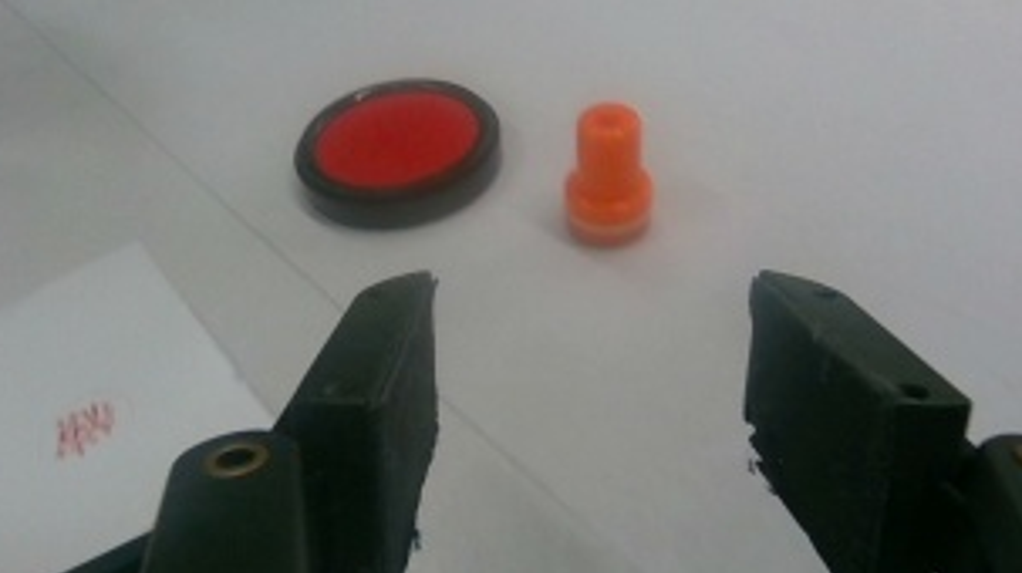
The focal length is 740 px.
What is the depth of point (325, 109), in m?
0.26
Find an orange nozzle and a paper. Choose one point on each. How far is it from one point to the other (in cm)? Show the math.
Orange nozzle: at (605, 187), depth ≈ 20.8 cm
Paper: at (1, 449), depth ≈ 18.7 cm
Gap across the image ≈ 17.2 cm
Depth gap = 20.8 - 18.7 = 2.1 cm
Total distance = sqrt(gap across the image^2 + depth gap^2) = sqrt(17.2^2 + 2.1^2) = 17.3 cm
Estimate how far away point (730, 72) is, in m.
0.28
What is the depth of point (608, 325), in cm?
19.8
